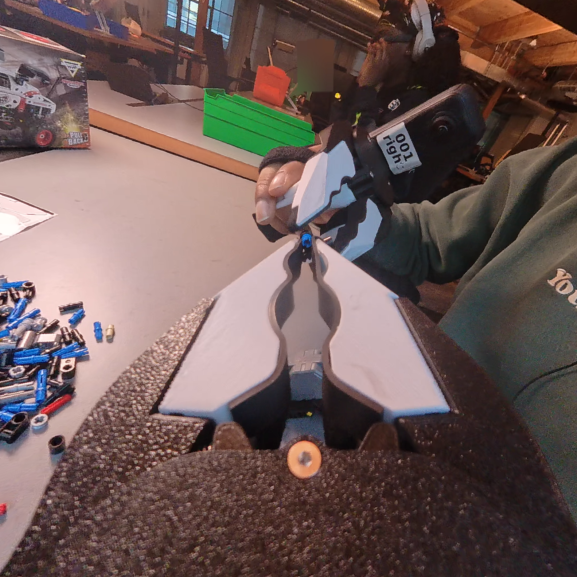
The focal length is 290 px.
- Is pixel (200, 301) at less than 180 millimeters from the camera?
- no
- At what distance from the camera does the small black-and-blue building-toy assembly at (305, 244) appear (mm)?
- I'd estimate 137 millimeters.
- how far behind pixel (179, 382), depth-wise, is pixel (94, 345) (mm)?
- Roughly 173 millimeters farther from the camera.
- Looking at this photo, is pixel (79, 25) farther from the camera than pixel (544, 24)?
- no
